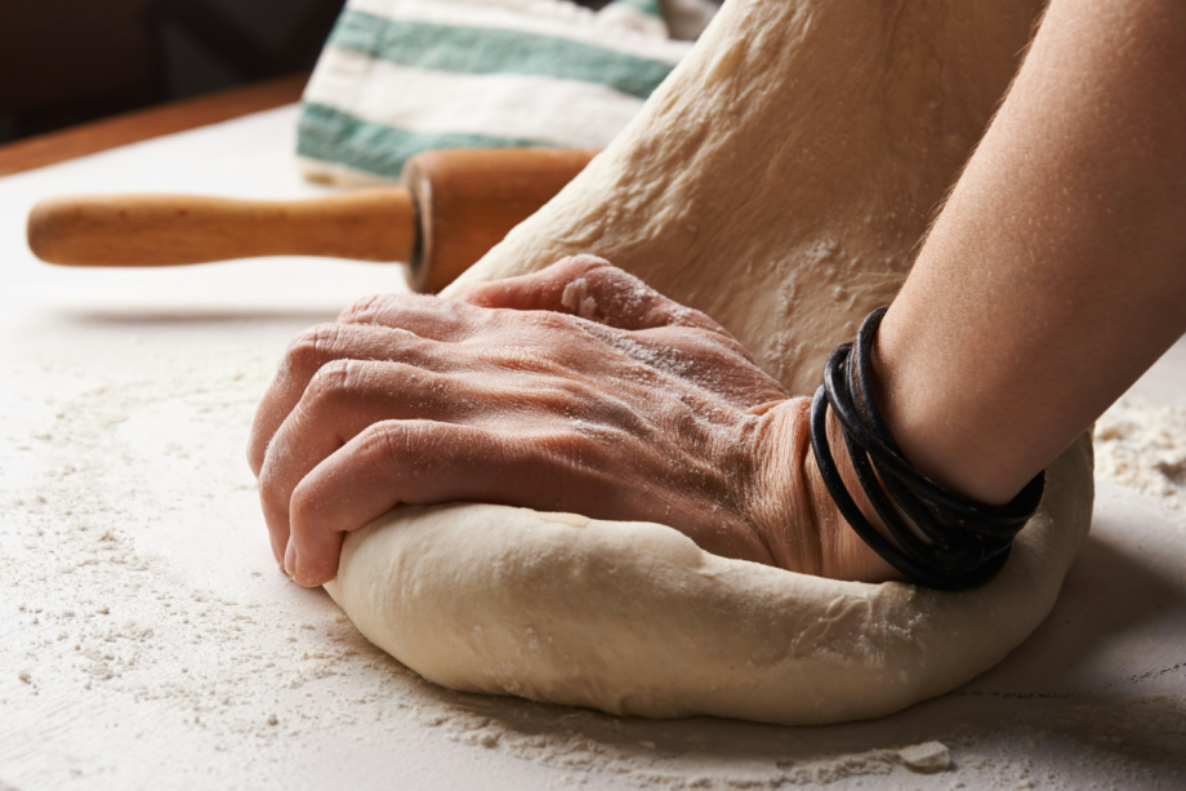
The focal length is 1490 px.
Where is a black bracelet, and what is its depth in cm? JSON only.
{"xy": [904, 489], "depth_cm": 31.7}
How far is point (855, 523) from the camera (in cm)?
32.6
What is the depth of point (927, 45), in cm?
42.2
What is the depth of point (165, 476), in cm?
42.2
